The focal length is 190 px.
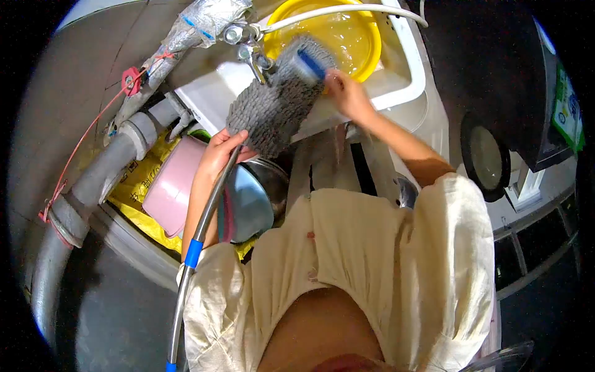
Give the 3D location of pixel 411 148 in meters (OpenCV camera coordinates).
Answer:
(0.207, -0.084, 0.303)

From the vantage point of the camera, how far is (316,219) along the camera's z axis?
273 millimetres

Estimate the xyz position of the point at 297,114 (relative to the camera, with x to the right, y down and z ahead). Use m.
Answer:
(-0.004, -0.174, 0.397)

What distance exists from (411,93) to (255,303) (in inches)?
20.00

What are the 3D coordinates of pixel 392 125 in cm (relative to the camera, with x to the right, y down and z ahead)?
(17.8, -13.0, 31.6)

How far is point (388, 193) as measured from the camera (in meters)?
0.518

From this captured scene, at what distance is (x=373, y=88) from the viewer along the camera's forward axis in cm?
48.4

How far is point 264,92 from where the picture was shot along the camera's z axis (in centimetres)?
35.9

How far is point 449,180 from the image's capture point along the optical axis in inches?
7.92

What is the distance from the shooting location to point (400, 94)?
35.0cm

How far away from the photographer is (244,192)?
0.599 metres

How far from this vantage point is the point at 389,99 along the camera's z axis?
1.181 ft

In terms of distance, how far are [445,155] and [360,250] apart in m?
1.410

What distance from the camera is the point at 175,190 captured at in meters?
0.441
